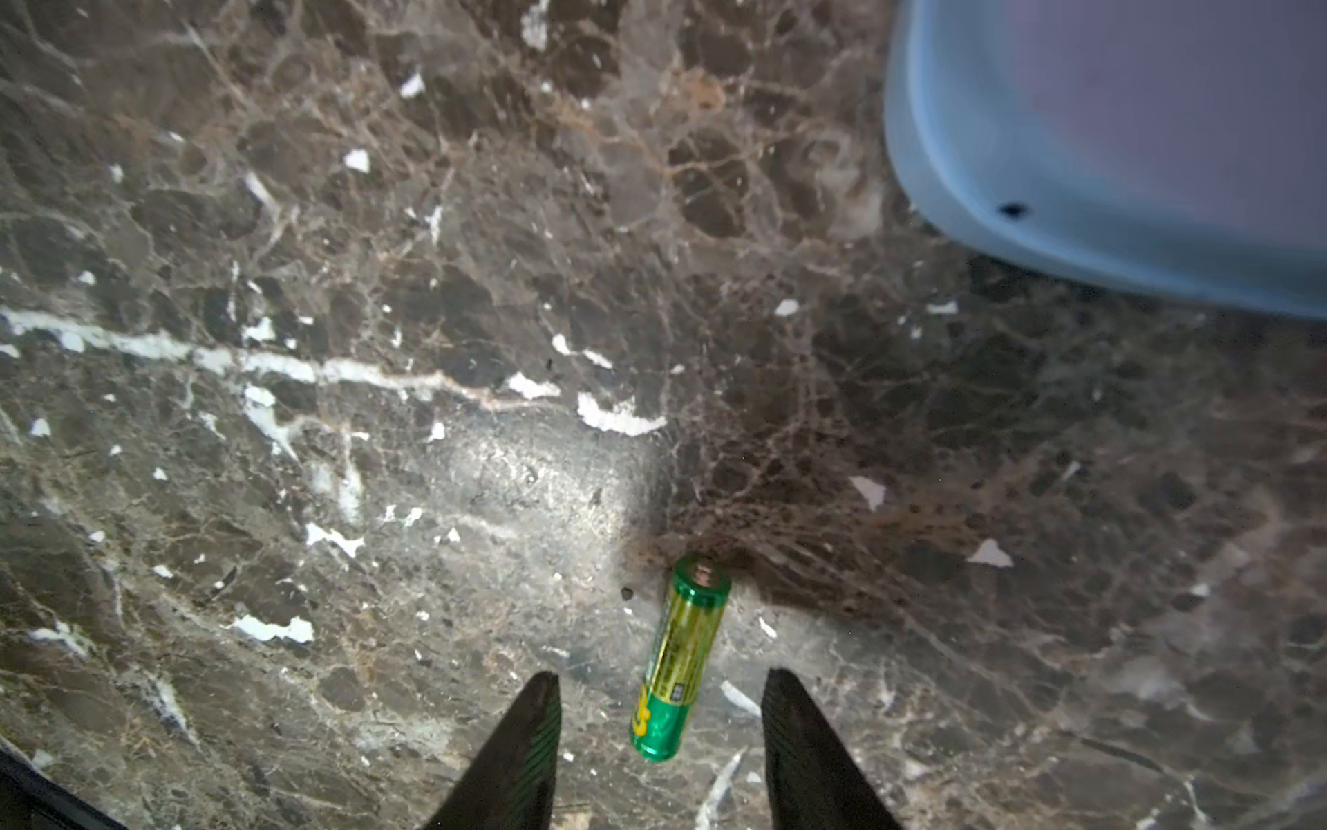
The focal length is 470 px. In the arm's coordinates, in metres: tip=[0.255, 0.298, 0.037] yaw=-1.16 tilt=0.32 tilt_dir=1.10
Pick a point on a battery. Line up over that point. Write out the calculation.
Battery: pixel (678, 658)
Going straight down, the gripper lands at: (672, 648)
Gap right in the image ≈ 0.002 m
Gap up in the image ≈ -0.002 m
Image right, in the arm's axes = (cos(yaw), sin(yaw)) = (cos(-1.16), sin(-1.16)) = (0.399, -0.917)
Image up, in the arm's axes = (-sin(yaw), cos(yaw)) = (0.917, 0.399)
Move = gap right × image right + gap up × image up = 0.002 × (0.399, -0.917) + (-0.002) × (0.917, 0.399) = (-0.001, -0.003) m
New position = tip + move = (0.255, 0.298) + (-0.001, -0.003) = (0.254, 0.295) m
Length of the move = √((-0.001)² + (-0.003)²) = 0.003 m
Lined up before moving (within 0.02 m)? 0.003 < 0.02, so yes
